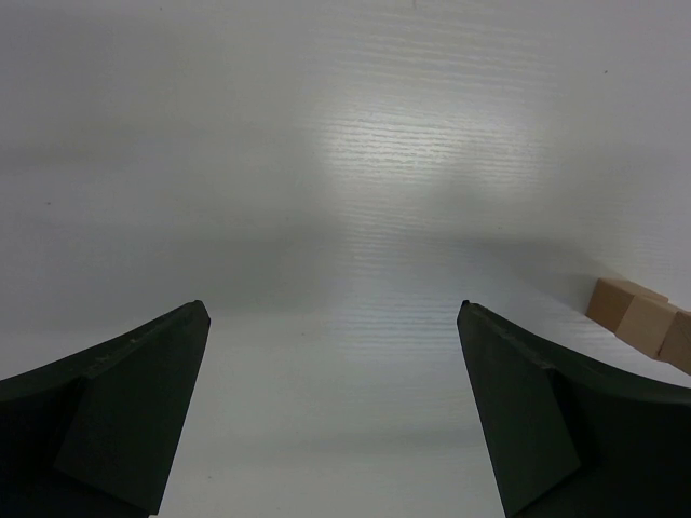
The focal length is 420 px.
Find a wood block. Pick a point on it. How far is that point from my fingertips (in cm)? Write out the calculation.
Where the fingertips would meet: pixel (330, 312), depth ≈ 14.9 cm
Wood block: pixel (612, 296), depth ≈ 27.6 cm
Ahead = object depth - fingertip depth = 27.6 - 14.9 = 12.7 cm
Right of the fingertips ≈ 18.0 cm
Down from the fingertips ≈ 0.6 cm
Straight-line distance = sqrt(ahead^2 + right^2 + down^2) = sqrt(12.7^2 + 18.0^2 + 0.6^2) = 22.0 cm
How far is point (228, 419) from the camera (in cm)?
26.5
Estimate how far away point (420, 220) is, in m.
0.25
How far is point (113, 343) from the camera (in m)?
0.10
